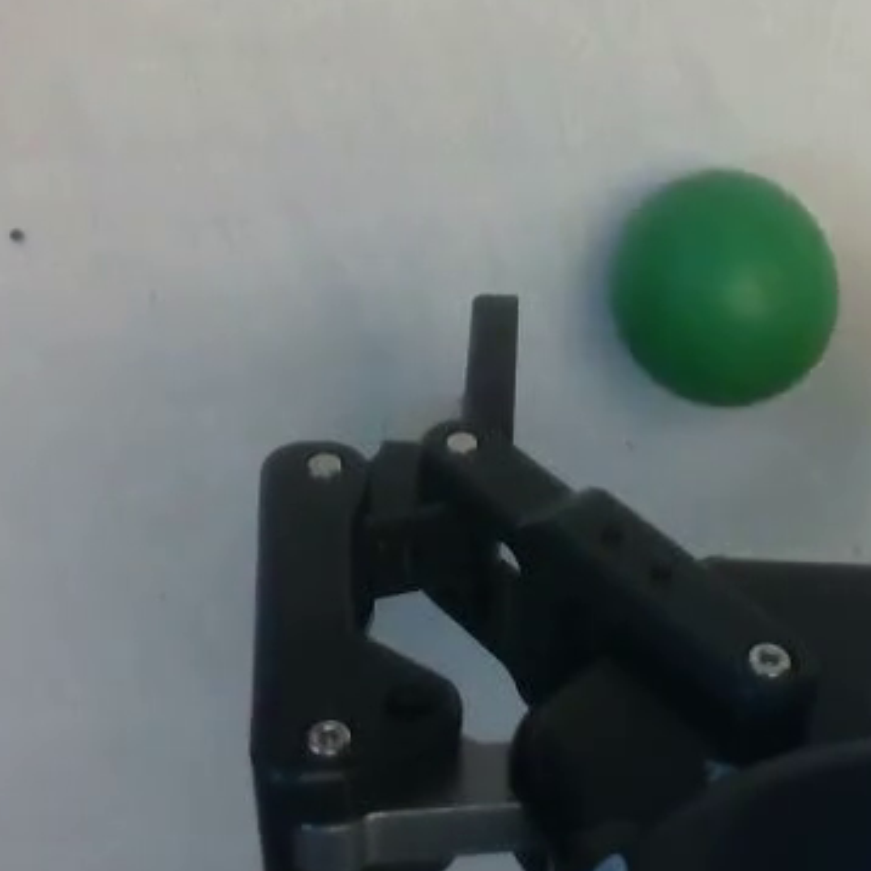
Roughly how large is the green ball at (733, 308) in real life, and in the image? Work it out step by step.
Actual size ≈ 4.4 cm
Edges: (669, 181), (776, 394)
Size in pixels = √((776 − 669)² + (394 − 181)²) = 238 px
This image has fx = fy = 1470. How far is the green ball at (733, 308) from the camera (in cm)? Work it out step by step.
Depth = focal length × actual size / size in pixels = 1470 × 4.4 / 238 = 27.2 cm
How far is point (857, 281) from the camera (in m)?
0.30
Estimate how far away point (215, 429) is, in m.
0.32
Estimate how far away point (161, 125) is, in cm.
28.5
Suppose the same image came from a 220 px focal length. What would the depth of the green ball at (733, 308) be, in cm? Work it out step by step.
Depth = focal length × actual size / size in pixels = 220 × 4.4 / 238 = 4.1 cm
